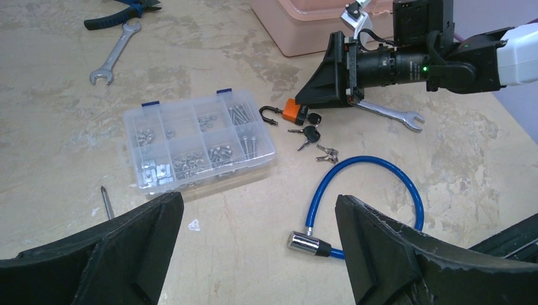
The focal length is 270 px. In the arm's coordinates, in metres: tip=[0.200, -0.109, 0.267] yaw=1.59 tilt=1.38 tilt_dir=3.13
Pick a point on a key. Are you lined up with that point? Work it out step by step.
Key: pixel (311, 133)
Spot straight below the gripper: (231, 268)
Offset right in the picture ≈ 0.123 m
Offset up in the picture ≈ 0.228 m
Picture right, in the arm's axes = (cos(yaw), sin(yaw)) = (cos(1.59), sin(1.59)) = (-0.019, 1.000)
Picture up, in the arm's axes = (-sin(yaw), cos(yaw)) = (-1.000, -0.019)
Move = offset right · picture right + offset up · picture up = 0.123 · (-0.019, 1.000) + 0.228 · (-1.000, -0.019) = (-0.230, 0.119) m
Target = tip + move = (0.200, -0.109) + (-0.230, 0.119) = (-0.030, 0.010) m
Length of the move = √((-0.230)² + 0.119²) = 0.259 m
Lined up (within 0.02 m)? 0.259 ≥ 0.02, so no
